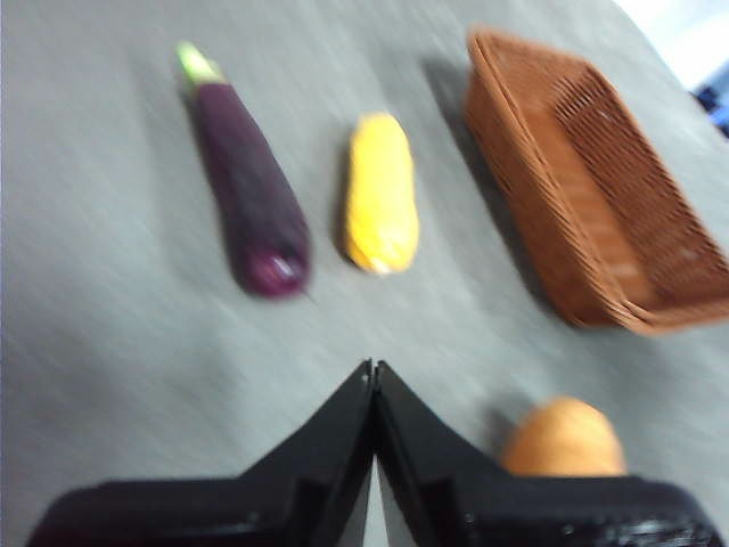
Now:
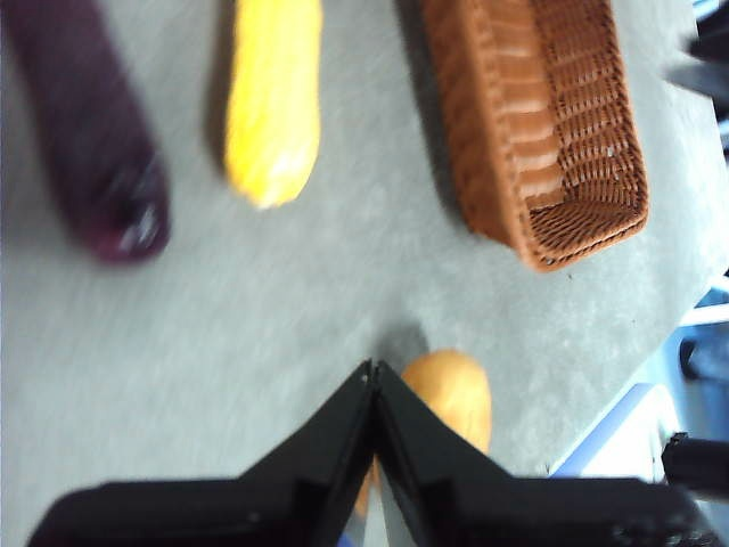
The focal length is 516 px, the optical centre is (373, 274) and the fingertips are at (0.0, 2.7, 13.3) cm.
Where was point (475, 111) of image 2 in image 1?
[546, 214]
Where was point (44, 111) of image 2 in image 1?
[228, 193]
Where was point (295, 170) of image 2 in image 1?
[404, 243]
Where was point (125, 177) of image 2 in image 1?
[283, 232]
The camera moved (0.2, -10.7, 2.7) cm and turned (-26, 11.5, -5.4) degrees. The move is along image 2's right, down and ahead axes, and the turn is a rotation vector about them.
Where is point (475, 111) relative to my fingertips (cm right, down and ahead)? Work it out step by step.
Same point in image 1: (546, 214)
Lens distortion: small
With the camera's turn undone = (546, 214) rotated by (26, -11.5, 5.4) degrees = (471, -31)
Shift in y = -31 - 111 = -142 px
Pixels from centre = -31 - 274 = -305 px
Depth = (focal length * move down - pixels from centre * move ahead) / shift = (516 * (-10.7) - (-305) * 2.7) / (-142) = (-5521.2 - (-823.5)) / (-142) = -4697.7 / (-142) = 33.1 cm
Right of the camera = (x - centre x) * depth / focal length = (475 - 373) * 33.1 / 516 = 6.5 cm
Down from the camera = (y - centre y) * depth / focal length = (111 - 274) * 33.1 / 516 = -10.5 cm
From the fingertips = (right, down, depth) - fingertips = (6.5, -10.5, 33.1) - (0.0, 2.7, 13.3) = (6.5, -13.2, 19.8) cm
Between the fingers? no
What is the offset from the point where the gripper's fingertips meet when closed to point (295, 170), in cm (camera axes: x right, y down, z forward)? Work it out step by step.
Same point in image 1: (404, 243)
Lens distortion: small
With the camera's turn undone = (404, 243) rotated by (26, -11.5, 5.4) degrees = (311, -21)
Shift in y = -21 - 170 = -191 px
Pixels from centre = -21 - 274 = -295 px
Depth = (focal length * move down - pixels from centre * move ahead) / shift = (516 * (-10.7) - (-295) * 2.7) / (-191) = (-5521.2 - (-796.5)) / (-191) = -4724.7 / (-191) = 24.7 cm
Right of the camera = (x - centre x) * depth / focal length = (295 - 373) * 24.7 / 516 = -3.7 cm
Down from the camera = (y - centre y) * depth / focal length = (170 - 274) * 24.7 / 516 = -5.0 cm
From the fingertips = (right, down, depth) - fingertips = (-3.7, -5.0, 24.7) - (0.0, 2.7, 13.3) = (-3.7, -7.7, 11.4) cm
Between the fingers? no
